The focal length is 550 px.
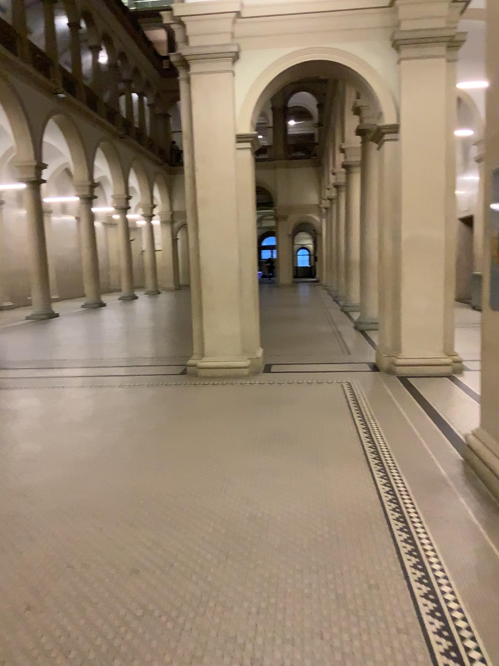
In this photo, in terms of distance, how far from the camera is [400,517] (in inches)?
129

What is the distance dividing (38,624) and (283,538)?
51.1 inches

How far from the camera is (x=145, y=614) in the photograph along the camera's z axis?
2447mm

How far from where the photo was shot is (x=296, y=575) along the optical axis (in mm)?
2719

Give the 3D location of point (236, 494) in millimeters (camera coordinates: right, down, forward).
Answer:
(-79, 1115, 3656)

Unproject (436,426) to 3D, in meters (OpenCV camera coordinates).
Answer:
(1.65, 0.88, 4.83)

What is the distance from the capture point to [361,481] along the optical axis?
380 cm

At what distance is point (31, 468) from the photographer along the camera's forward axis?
4223 mm

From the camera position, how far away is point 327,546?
2.97m

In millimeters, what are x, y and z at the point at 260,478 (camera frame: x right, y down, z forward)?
(81, 1079, 3900)

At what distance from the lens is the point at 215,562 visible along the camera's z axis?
2.85 m

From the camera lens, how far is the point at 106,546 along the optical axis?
9.96ft

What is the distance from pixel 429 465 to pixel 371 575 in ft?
5.07

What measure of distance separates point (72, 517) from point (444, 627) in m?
2.19

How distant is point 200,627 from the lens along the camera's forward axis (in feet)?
7.73
